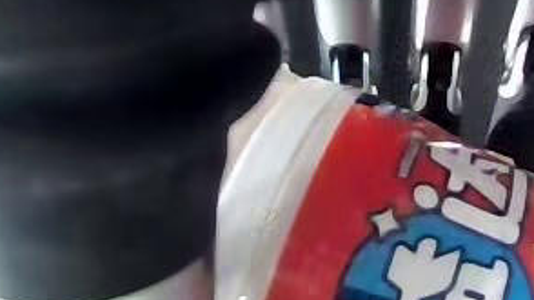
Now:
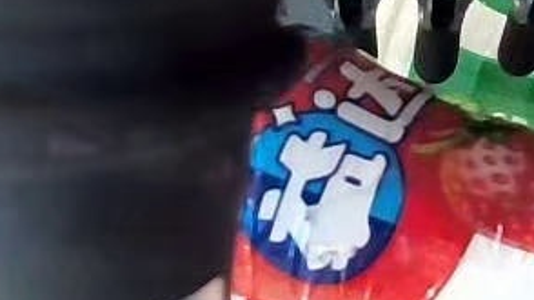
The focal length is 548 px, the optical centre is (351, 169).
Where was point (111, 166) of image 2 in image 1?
on the gripper
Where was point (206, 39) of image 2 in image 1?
on the gripper
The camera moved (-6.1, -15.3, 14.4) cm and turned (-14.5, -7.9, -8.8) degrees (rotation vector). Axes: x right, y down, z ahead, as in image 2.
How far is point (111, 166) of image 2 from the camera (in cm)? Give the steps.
Match in image 1: it moves with the camera, so can't triangulate
Depth by eye ≈ 5.0 cm
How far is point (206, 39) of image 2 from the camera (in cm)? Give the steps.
Match in image 1: it moves with the camera, so can't triangulate
Depth by eye ≈ 5.0 cm
